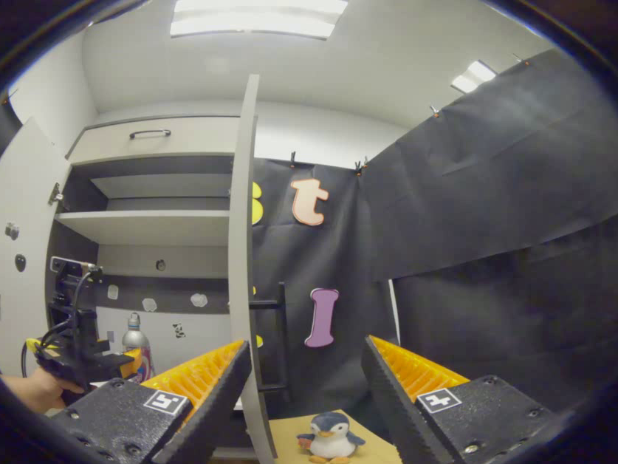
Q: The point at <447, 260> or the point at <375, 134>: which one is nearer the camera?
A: point at <447, 260>
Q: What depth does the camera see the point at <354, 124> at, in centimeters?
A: 167.2
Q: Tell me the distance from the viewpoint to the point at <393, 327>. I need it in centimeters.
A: 98.1
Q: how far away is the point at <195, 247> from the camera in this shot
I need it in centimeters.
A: 68.3
